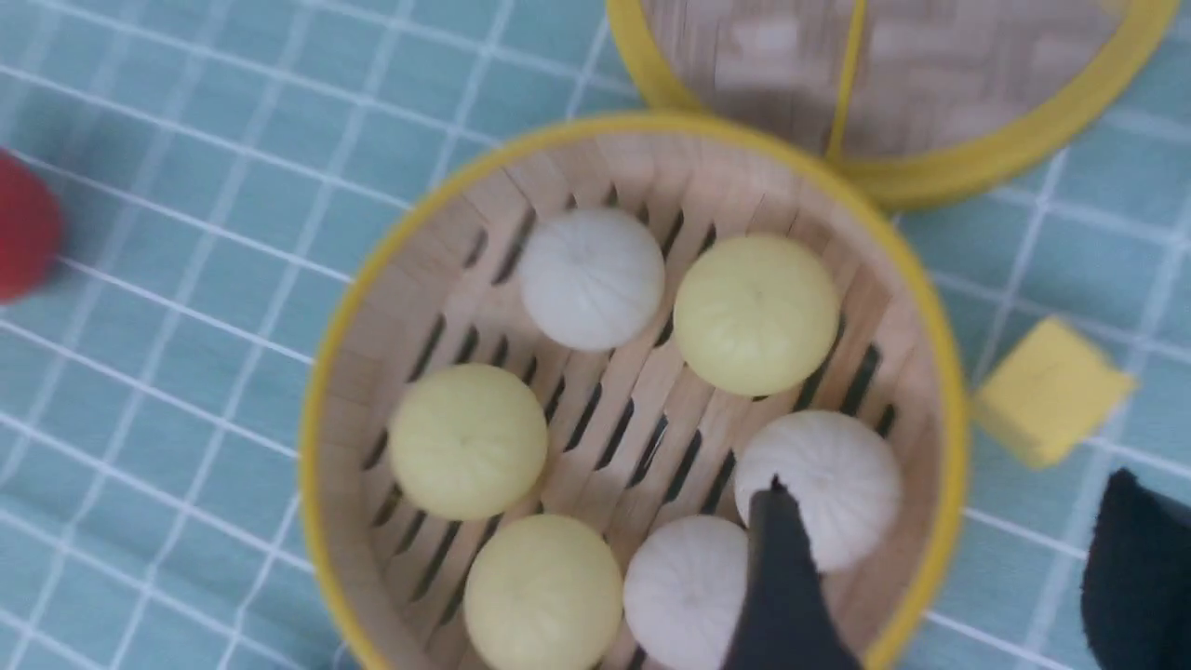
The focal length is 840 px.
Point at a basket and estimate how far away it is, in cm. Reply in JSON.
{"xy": [713, 182], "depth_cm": 31.3}
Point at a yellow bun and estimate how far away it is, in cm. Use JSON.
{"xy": [758, 301], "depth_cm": 28.4}
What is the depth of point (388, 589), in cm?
31.5
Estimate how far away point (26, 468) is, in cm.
41.4
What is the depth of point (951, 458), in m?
0.25
